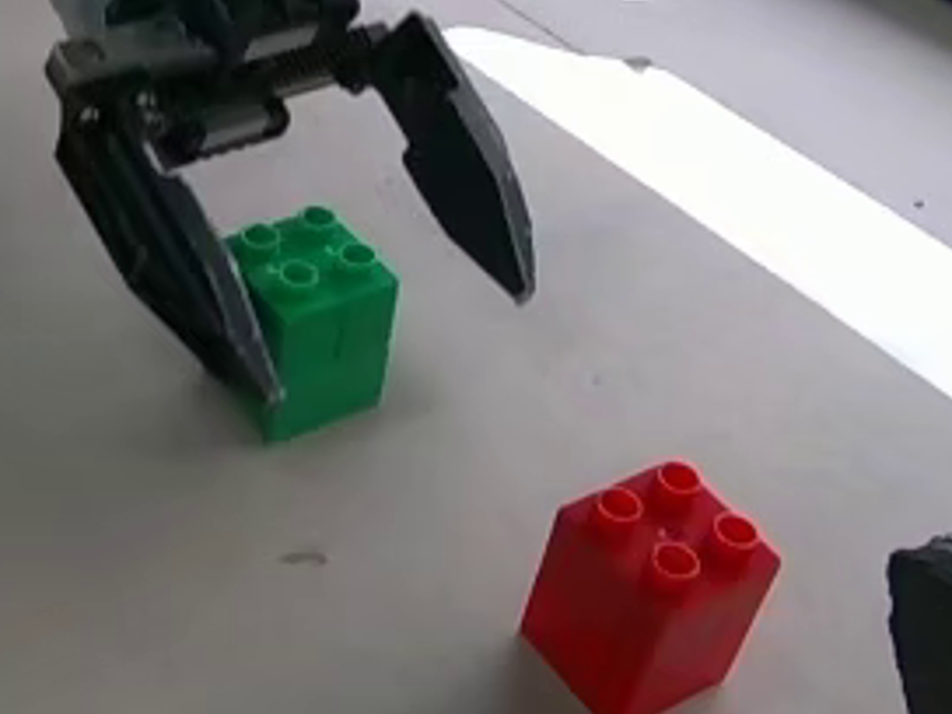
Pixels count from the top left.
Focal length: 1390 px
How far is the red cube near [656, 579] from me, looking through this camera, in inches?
10 inches.

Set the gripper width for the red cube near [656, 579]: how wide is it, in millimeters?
46 millimeters.

